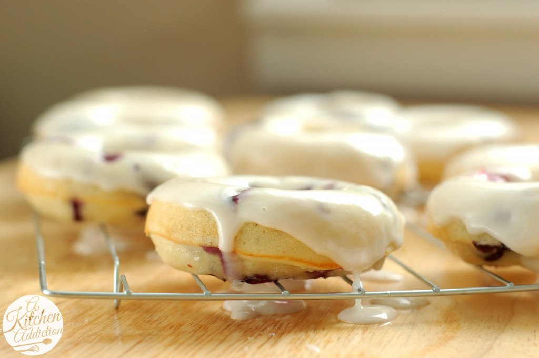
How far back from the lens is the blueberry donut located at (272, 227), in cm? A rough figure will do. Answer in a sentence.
The blueberry donut located at (272, 227) sits 31 centimetres from the camera.
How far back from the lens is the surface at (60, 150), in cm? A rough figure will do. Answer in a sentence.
The surface at (60, 150) sits 40 centimetres from the camera.
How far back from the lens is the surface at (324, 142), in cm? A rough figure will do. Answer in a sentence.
The surface at (324, 142) sits 43 centimetres from the camera.
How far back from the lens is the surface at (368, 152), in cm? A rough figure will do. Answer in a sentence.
The surface at (368, 152) sits 43 centimetres from the camera.
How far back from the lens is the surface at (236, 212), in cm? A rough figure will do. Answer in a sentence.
The surface at (236, 212) sits 31 centimetres from the camera.
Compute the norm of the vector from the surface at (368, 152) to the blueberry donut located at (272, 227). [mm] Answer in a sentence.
A straight line from the surface at (368, 152) to the blueberry donut located at (272, 227) would be 131 millimetres long.
